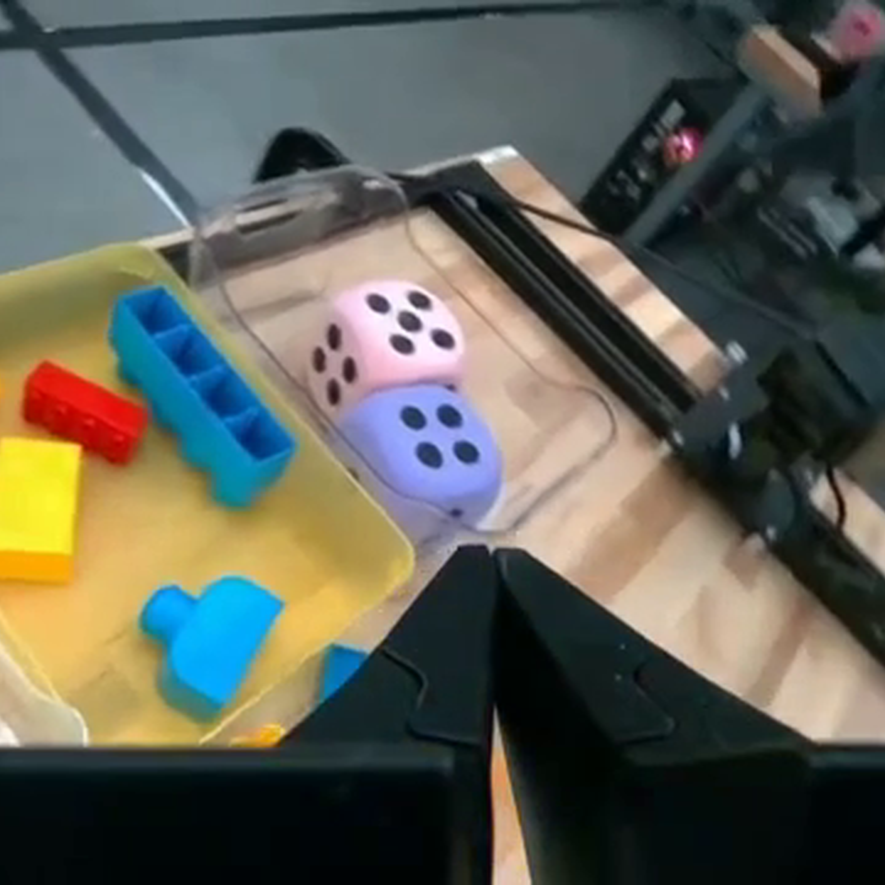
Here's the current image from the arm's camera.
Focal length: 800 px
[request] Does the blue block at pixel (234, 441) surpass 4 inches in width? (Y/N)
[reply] N
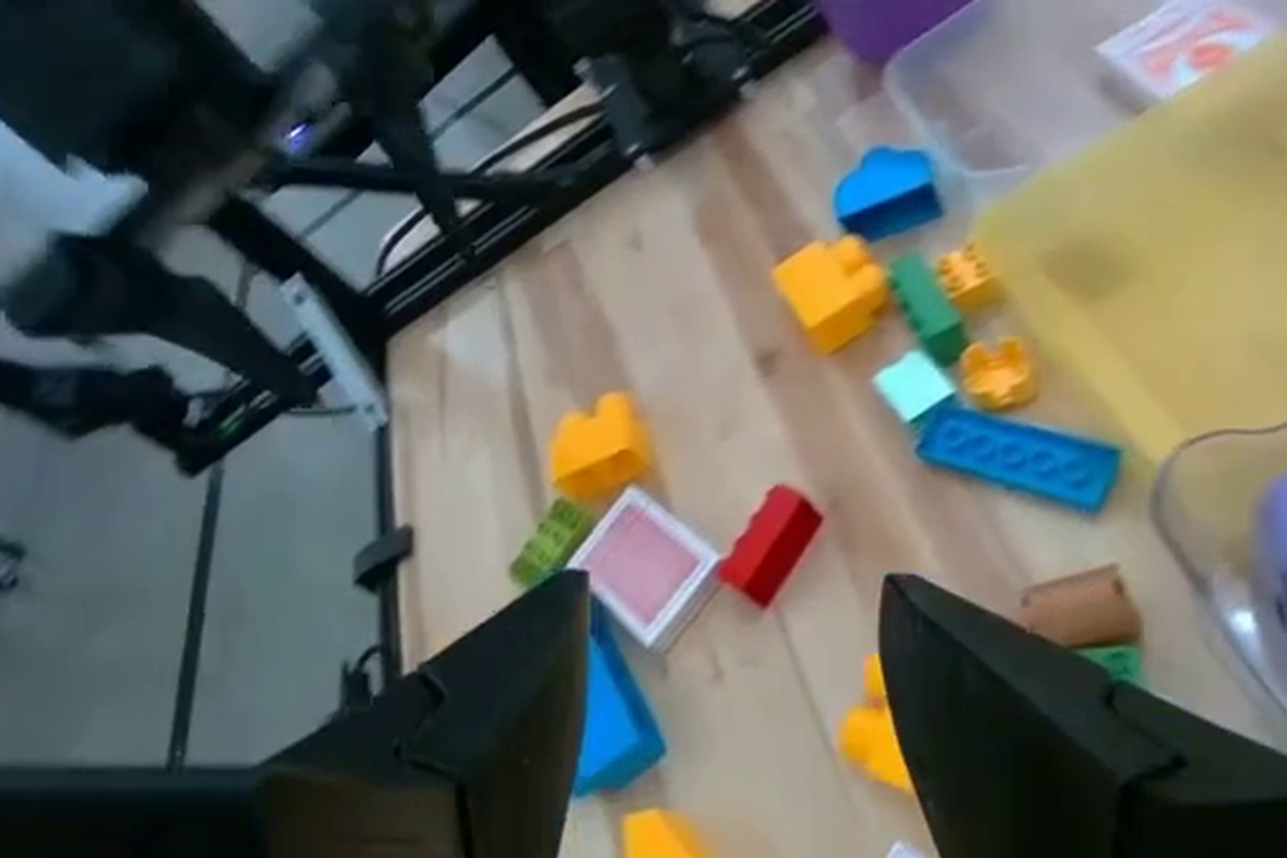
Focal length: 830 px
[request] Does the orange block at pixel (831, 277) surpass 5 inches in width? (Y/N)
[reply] N
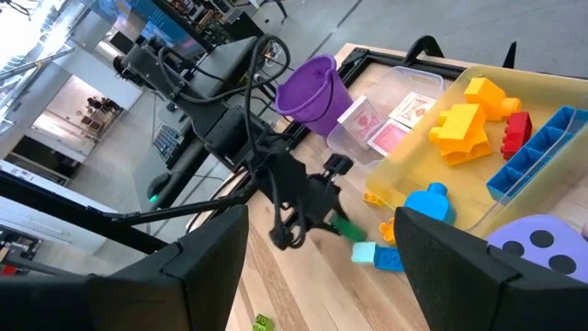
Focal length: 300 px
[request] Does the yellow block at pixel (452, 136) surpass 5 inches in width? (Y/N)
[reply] N
